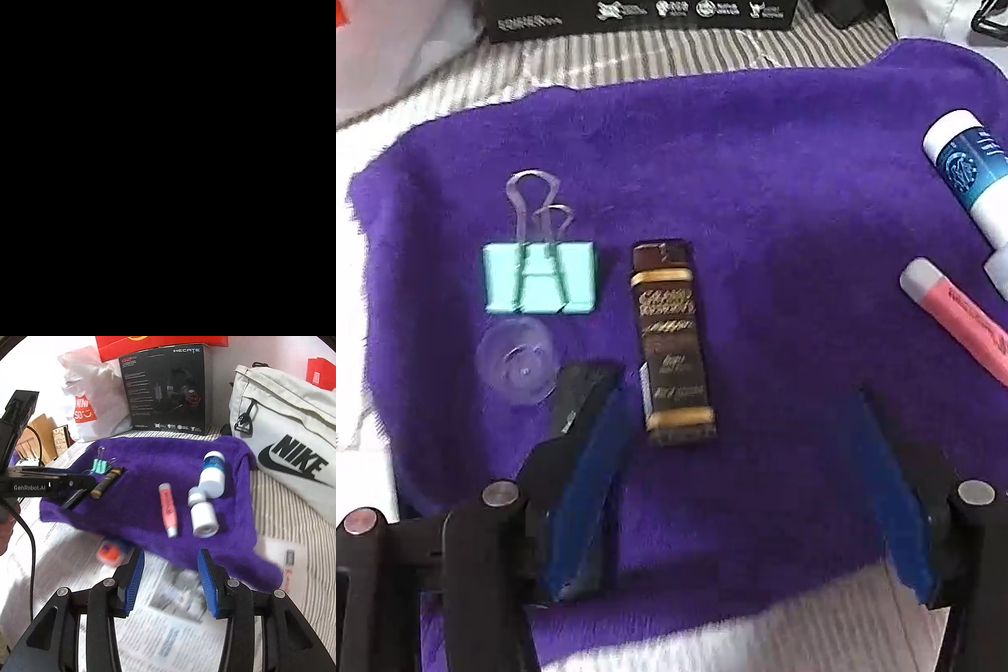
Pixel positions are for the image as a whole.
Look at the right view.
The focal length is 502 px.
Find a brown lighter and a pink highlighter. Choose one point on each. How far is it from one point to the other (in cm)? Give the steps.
Brown lighter: at (671, 346), depth: about 17.5 cm
Pink highlighter: at (974, 329), depth: about 19.6 cm
Difference across the image: about 12.4 cm
Depth difference = 19.6 - 17.5 = 2.1 cm
Total distance = sqrt(difference across the image^2 + depth difference^2) = sqrt(12.4^2 + 2.1^2) = 12.6 cm
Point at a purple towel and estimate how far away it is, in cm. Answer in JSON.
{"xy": [786, 158], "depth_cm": 24.7}
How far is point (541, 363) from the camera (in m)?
0.173
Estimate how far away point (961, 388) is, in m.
0.193
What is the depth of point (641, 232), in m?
0.211
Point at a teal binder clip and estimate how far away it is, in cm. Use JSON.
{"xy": [541, 276], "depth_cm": 17.8}
